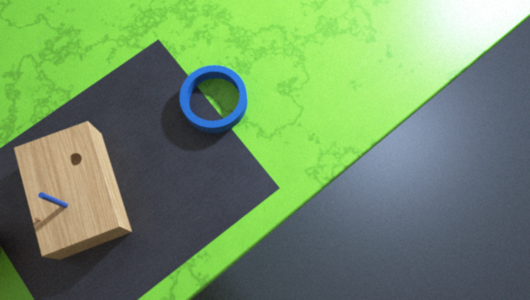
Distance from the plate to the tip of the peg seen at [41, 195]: 2.8 in
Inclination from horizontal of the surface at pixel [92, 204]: 0 degrees
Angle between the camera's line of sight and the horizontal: 74 degrees
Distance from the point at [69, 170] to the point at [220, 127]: 8.2 in
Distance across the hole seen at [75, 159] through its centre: 0.7 in
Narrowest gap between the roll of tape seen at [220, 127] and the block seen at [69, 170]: 4.8 in
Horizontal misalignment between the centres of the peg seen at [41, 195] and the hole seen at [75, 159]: 2.4 in
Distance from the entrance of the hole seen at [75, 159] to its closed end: 0.5 in
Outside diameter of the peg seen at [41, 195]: 0.3 in
